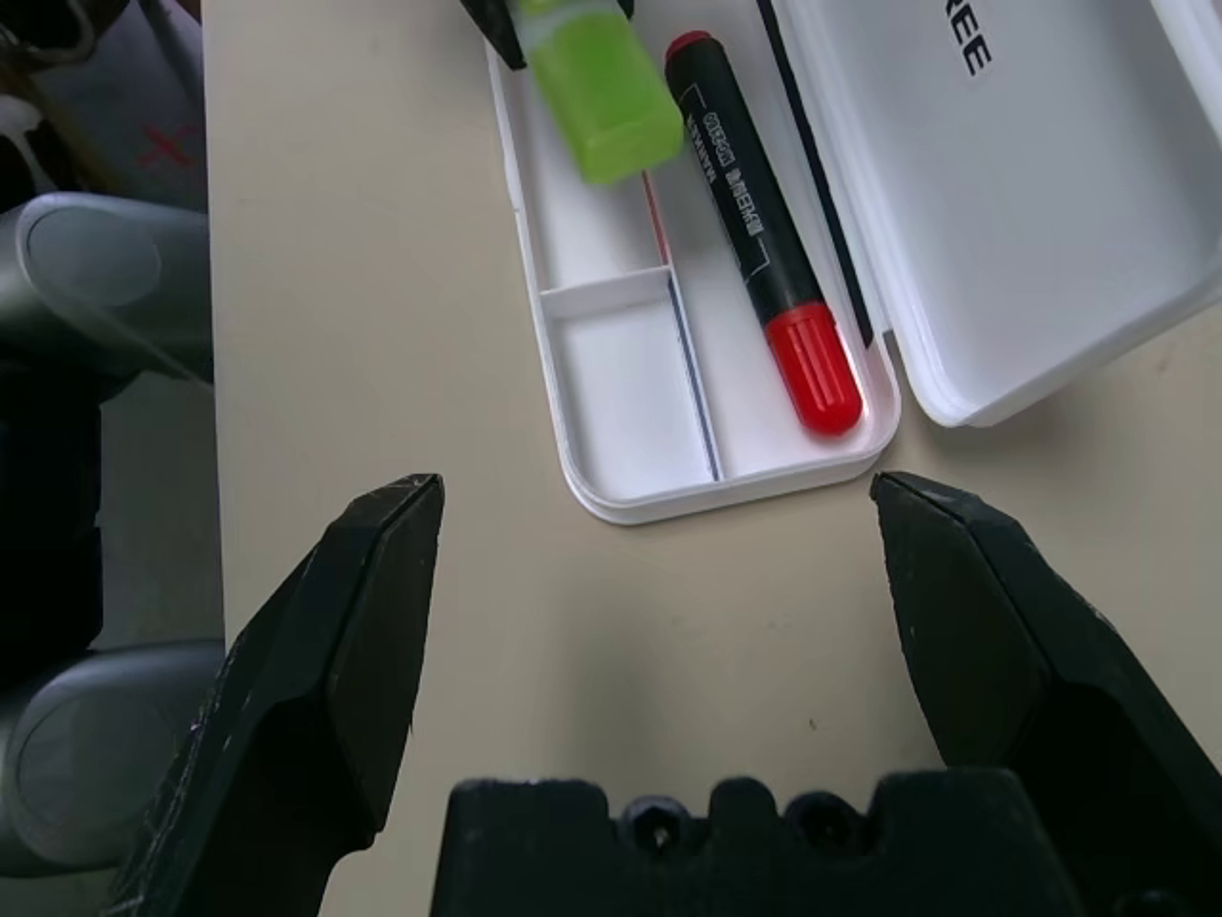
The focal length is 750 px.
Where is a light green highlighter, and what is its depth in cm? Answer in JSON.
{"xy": [617, 115], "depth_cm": 17.3}
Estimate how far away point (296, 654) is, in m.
0.078
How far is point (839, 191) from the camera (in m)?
0.203
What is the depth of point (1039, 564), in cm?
8.8
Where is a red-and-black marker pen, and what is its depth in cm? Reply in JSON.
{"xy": [778, 276], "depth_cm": 19.6}
